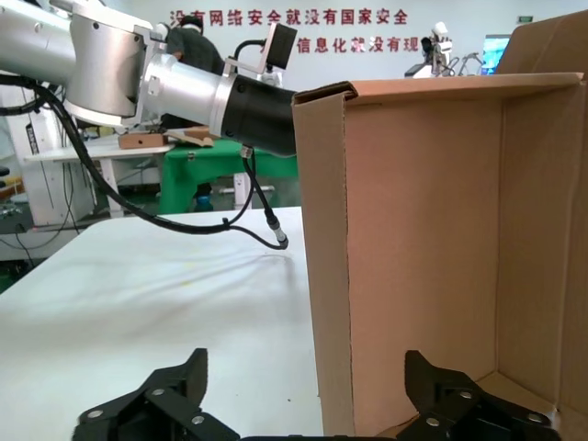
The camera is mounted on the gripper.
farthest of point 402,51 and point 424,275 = point 402,51
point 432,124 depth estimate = 25.5 cm
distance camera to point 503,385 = 30.2 cm
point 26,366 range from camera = 35.9 cm
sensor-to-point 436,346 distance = 28.4 cm
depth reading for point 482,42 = 501.3 cm
